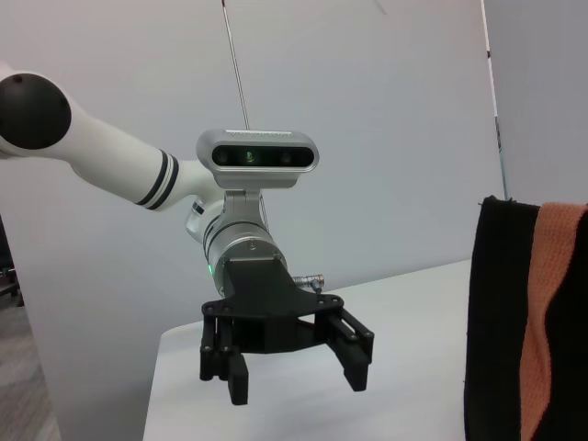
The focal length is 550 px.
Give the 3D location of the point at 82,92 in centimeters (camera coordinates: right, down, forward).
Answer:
(-32.1, -19.0, 82.6)

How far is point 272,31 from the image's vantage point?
2.807ft

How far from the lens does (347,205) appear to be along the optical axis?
0.907 m

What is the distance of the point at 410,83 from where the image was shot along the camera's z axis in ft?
2.933

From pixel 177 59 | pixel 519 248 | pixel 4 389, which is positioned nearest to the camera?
pixel 519 248

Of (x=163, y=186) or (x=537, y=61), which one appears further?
(x=537, y=61)

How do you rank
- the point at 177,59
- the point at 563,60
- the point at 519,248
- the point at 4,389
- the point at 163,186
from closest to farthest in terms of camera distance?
the point at 519,248 → the point at 163,186 → the point at 563,60 → the point at 177,59 → the point at 4,389

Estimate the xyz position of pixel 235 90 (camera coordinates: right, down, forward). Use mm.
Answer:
(-99, -202, 858)

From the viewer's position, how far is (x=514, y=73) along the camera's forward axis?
856 millimetres

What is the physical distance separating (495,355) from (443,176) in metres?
0.635

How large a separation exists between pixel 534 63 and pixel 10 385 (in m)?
2.051

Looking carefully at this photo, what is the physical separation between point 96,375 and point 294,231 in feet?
1.256

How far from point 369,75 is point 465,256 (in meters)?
0.341

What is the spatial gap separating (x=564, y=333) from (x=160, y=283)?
0.698 metres

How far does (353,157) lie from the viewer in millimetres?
897

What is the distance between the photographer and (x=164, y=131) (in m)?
0.851

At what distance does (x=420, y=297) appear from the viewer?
0.786 m

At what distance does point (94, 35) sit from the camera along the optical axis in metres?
0.819

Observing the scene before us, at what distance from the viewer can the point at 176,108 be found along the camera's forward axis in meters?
0.849

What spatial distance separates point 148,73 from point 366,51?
0.336 meters

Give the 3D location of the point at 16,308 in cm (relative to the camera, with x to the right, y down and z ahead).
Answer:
(-164.8, 50.2, 326.0)

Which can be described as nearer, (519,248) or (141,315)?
(519,248)

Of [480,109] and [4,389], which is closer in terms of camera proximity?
[480,109]
